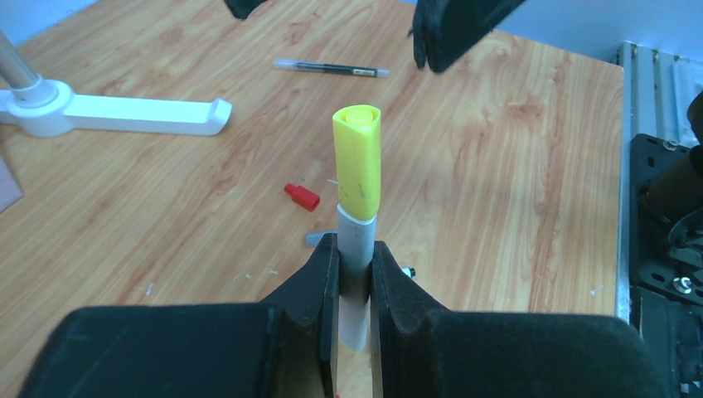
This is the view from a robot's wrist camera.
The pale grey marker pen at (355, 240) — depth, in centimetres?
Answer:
I'd estimate 10.9 cm.
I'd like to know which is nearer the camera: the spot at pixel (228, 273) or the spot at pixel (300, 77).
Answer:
The nearer one is the spot at pixel (228, 273).
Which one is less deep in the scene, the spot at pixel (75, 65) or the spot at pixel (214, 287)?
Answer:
It looks like the spot at pixel (214, 287) is nearer.
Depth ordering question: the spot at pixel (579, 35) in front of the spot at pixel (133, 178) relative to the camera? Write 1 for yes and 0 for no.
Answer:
0
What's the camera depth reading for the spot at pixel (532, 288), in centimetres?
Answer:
30.3 cm.
